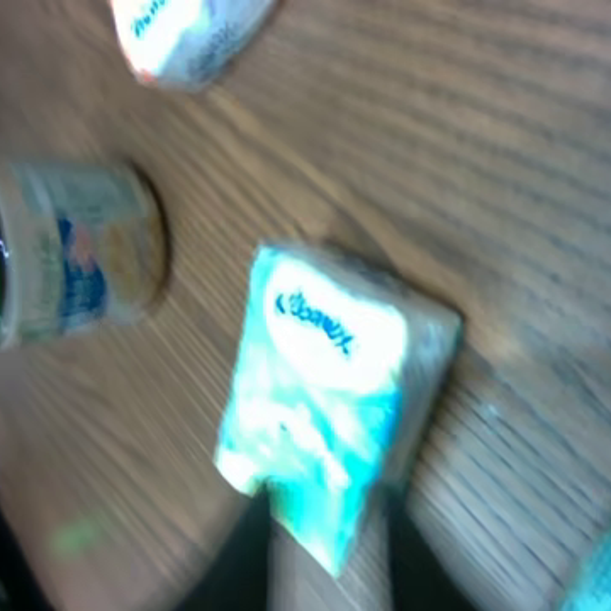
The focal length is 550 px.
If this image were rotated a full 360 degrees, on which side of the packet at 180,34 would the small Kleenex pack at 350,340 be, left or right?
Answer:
Right
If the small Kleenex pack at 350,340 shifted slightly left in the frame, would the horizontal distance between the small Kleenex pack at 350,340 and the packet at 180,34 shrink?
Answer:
Yes
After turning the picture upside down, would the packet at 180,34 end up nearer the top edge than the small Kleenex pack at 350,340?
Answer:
No
